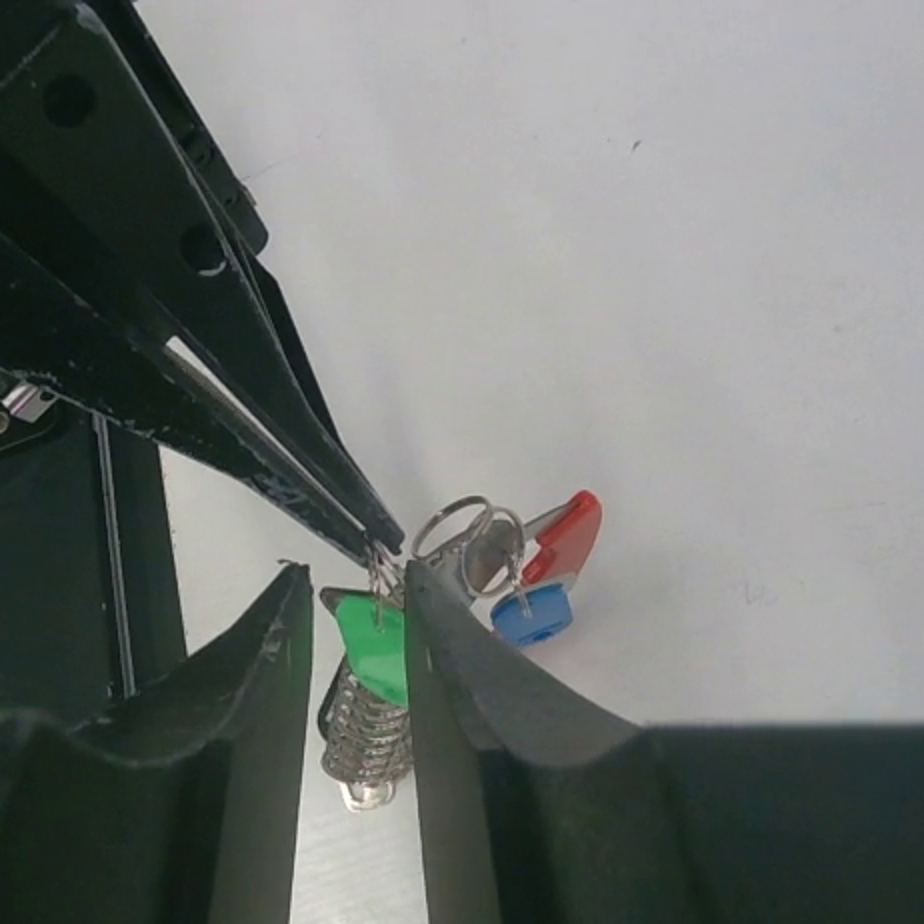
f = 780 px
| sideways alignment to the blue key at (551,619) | 5 cm right |
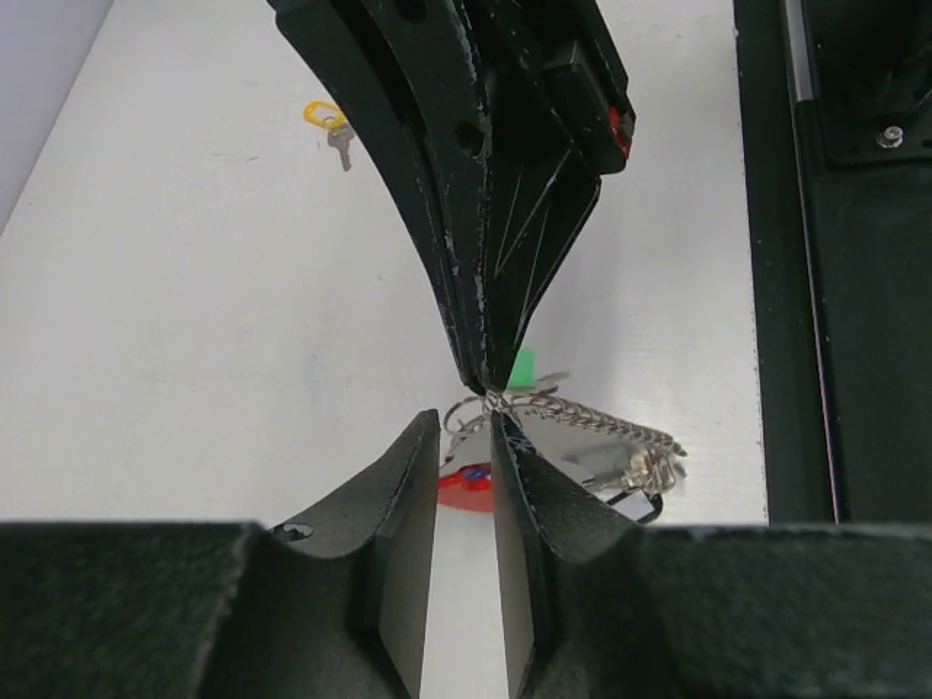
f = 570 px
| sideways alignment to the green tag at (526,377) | 4 cm right |
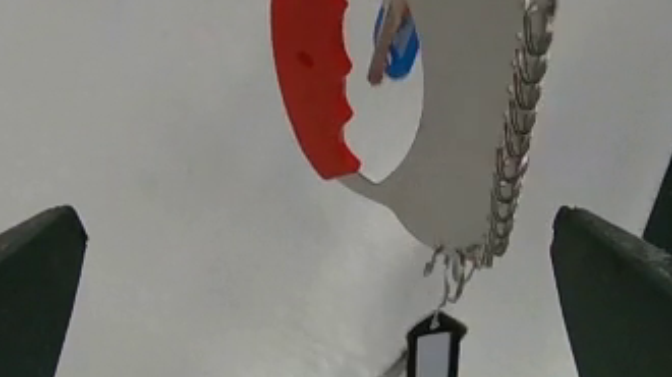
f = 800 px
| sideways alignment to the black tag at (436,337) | 5 cm right |
